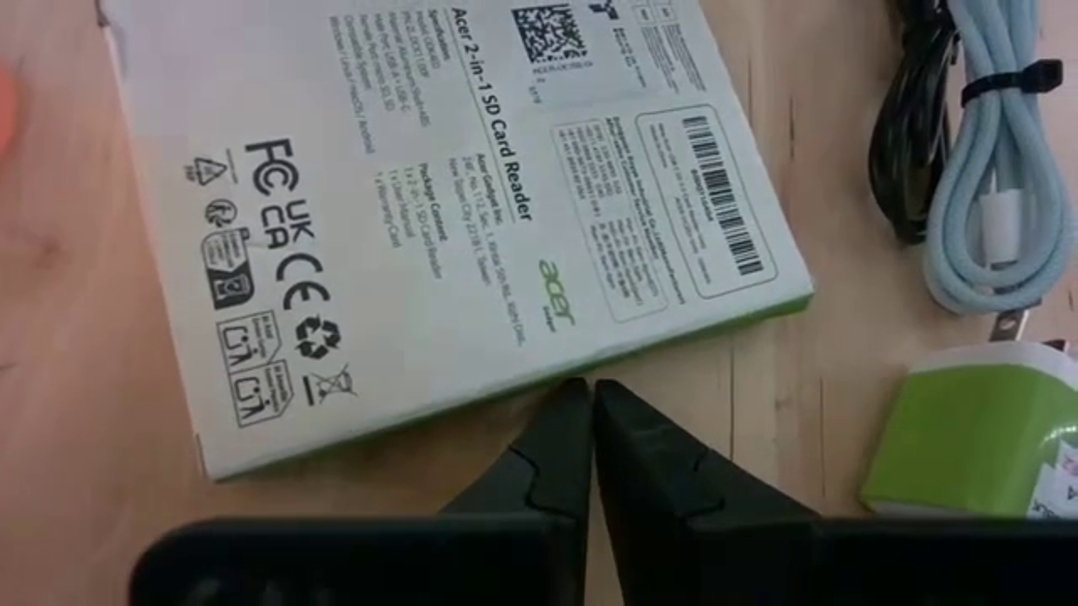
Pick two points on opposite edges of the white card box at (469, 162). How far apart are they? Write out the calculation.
Physical size ≈ 11.4 cm
Opposite edges: (157, 241), (734, 97)
Size in pixels = √((734 - 157)² + (241 - 97)²) = 595 px
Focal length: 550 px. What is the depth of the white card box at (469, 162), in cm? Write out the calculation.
Distance from the camera = focal length × physical size / size in pixels = 550 × 11.4 / 595 = 10.5 cm
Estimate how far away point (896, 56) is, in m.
0.16
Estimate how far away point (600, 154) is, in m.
0.11
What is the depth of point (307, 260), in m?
0.09
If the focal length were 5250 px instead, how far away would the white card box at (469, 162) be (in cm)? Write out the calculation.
Distance from the camera = focal length × physical size / size in pixels = 5250 × 11.4 / 595 = 100.6 cm
